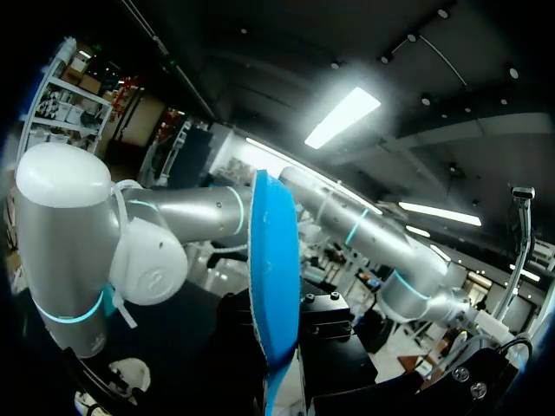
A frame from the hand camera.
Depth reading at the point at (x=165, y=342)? 0.35 m
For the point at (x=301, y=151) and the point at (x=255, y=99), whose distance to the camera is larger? the point at (x=301, y=151)
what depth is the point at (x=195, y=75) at 2.68 m
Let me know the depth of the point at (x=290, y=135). 4.43 m
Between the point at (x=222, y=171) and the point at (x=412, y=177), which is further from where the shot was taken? the point at (x=222, y=171)
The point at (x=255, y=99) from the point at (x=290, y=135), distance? 1.39 m
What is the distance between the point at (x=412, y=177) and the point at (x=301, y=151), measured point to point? 2.80 m
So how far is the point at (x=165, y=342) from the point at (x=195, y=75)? 4.24 m
